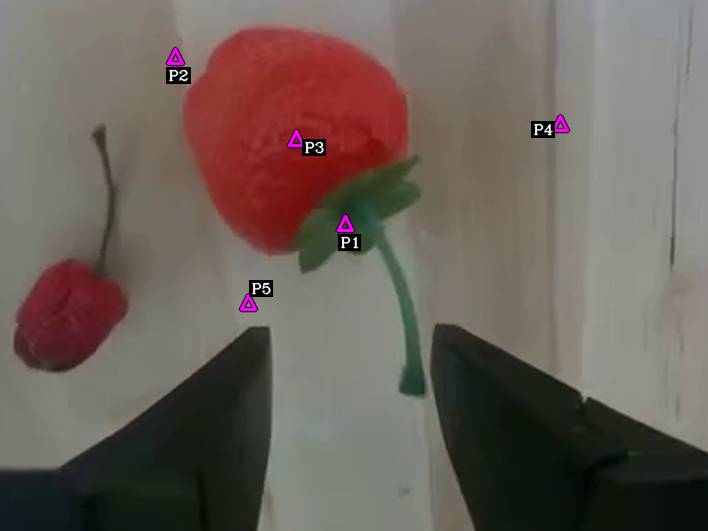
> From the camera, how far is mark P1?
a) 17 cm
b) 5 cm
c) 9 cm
c
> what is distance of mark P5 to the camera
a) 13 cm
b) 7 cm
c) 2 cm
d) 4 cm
a
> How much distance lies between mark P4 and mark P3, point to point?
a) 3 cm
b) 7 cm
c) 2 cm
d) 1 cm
b
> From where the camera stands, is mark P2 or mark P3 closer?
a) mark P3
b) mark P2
a
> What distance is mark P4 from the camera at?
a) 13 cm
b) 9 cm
a
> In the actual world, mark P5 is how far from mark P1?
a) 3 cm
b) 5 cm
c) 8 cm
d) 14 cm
b
